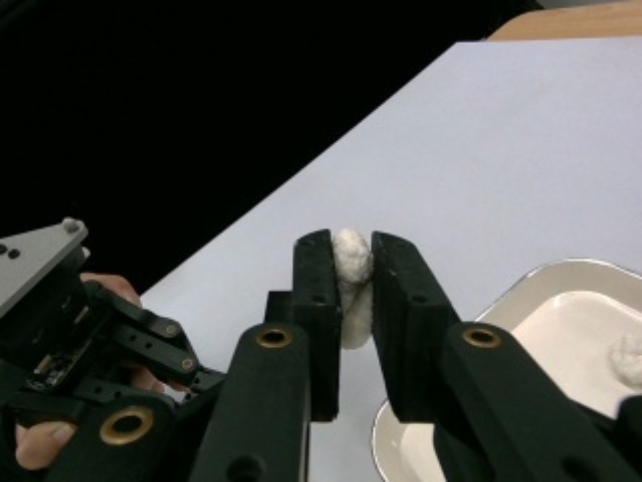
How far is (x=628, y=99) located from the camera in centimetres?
31.4

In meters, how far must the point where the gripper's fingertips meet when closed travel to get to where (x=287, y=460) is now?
0.068

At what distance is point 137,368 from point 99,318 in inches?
1.31

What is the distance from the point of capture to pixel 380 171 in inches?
16.71

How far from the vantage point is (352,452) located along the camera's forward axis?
0.765ft

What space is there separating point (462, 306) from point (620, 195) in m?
0.114

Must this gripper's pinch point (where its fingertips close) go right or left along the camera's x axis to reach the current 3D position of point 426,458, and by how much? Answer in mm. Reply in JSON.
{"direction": "right", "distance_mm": 44}

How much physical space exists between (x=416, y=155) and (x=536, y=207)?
146mm

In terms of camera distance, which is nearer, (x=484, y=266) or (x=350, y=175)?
(x=484, y=266)

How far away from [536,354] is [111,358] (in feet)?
0.695

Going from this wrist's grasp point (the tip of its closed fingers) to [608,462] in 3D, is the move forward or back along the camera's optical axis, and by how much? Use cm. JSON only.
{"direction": "back", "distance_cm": 6.7}

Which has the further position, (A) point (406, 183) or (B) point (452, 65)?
(B) point (452, 65)

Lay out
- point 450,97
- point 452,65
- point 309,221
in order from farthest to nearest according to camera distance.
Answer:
point 452,65, point 450,97, point 309,221

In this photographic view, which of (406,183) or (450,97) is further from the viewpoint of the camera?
(450,97)

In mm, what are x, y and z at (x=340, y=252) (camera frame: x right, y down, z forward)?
(5, 3, 107)

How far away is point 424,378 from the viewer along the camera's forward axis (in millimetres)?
78

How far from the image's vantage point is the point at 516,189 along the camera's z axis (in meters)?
0.309

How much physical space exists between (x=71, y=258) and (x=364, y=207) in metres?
0.256

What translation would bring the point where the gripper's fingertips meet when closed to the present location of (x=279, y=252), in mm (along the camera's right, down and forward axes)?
(-46, 4, 304)

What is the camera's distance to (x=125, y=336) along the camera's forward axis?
214mm

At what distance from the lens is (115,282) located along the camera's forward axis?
0.779ft

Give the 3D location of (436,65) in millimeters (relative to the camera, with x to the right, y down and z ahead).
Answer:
(142, -216, 537)

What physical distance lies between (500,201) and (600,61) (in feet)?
0.555

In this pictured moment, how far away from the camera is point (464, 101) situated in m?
0.436

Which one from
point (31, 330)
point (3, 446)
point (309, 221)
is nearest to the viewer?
point (31, 330)

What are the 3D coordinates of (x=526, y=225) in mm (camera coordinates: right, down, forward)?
(132, -10, 282)

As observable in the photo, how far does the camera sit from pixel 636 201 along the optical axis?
251mm
